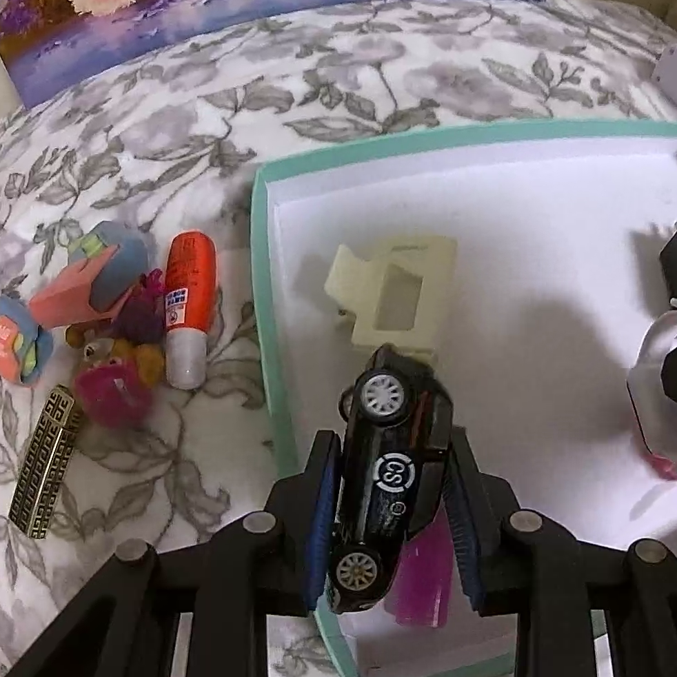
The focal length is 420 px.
What gripper opening do I need for the black toy car?
[A] 13 millimetres
[B] 25 millimetres
[C] 48 millimetres
Answer: B
Which object lies further away from the lens, the black toy car or the orange-capped tube?
[A] the black toy car
[B] the orange-capped tube
Answer: B
